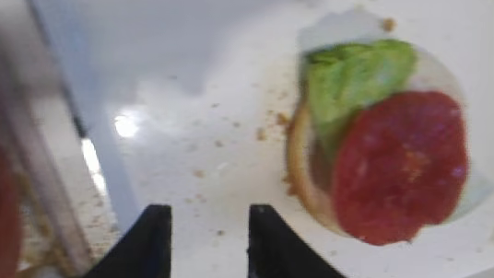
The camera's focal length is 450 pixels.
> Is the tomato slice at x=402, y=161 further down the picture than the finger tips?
No.
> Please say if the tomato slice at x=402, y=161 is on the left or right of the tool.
That's right.
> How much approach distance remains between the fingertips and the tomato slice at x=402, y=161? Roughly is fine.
Still 3 inches.
